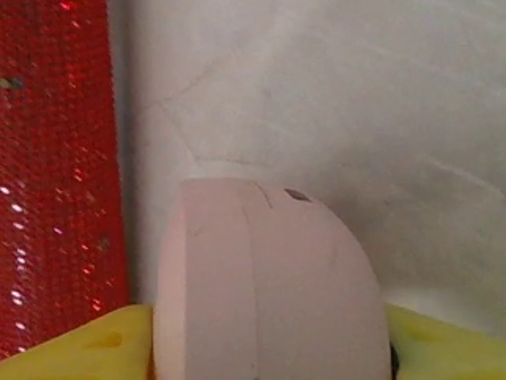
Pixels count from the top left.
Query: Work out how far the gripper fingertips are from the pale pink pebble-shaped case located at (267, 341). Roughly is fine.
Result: From the end effector fingertips to the pale pink pebble-shaped case located at (267, 341) it is 3cm.
